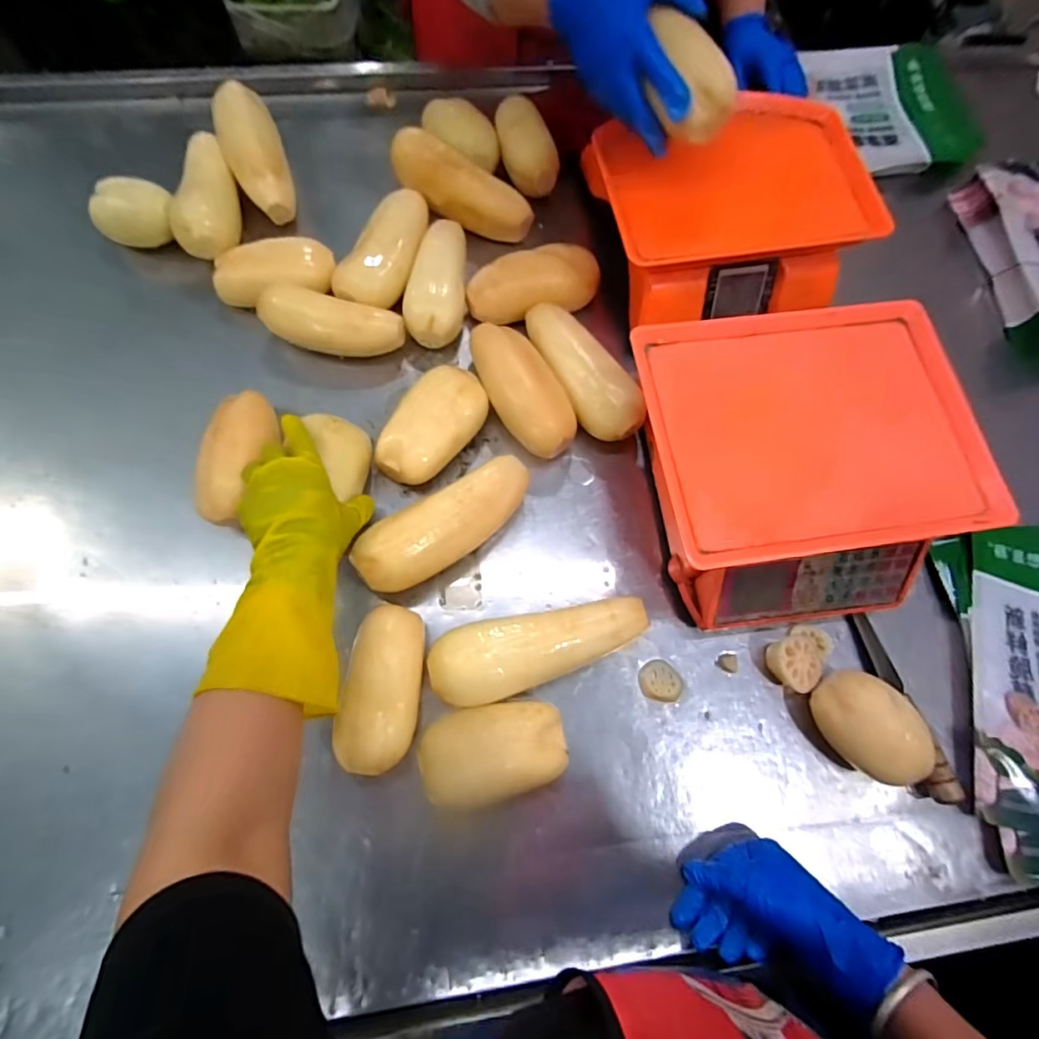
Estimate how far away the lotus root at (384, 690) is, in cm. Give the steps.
Endpoints: (403, 607), (360, 776)
Physical span ≈ 16.0 cm
Apparent span = √((403 − 360)² + (776 − 607)²) = 174 px
Focal length ≈ 520 px
Distance from the camera = focal length × physical span / apparent span = 520 × 16.0 / 174 = 47.8 cm
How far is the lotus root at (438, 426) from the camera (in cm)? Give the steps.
Endpoints: (477, 377), (381, 472)
Physical span ≈ 14.4 cm
Apparent span = √((477 − 381)² + (472 − 377)²) = 135 px
Distance from the camera = focal length × physical span / apparent span = 520 × 14.4 / 135 = 55.5 cm
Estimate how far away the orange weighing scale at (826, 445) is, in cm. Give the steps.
Endpoints: (654, 487), (982, 432)
Physical span ≈ 32.8 cm
Apparent span = √((982 − 654)² + (487 − 432)²) = 333 px
Distance from the camera = focal length × physical span / apparent span = 520 × 32.8 / 333 = 51.2 cm
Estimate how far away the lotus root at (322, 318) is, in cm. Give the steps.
Endpoints: (256, 306), (403, 345)
Physical span ≈ 17.3 cm
Apparent span = √((403 − 256)² + (345 − 306)²) = 152 px
Distance from the camera = focal length × physical span / apparent span = 520 × 17.3 / 152 = 59.2 cm
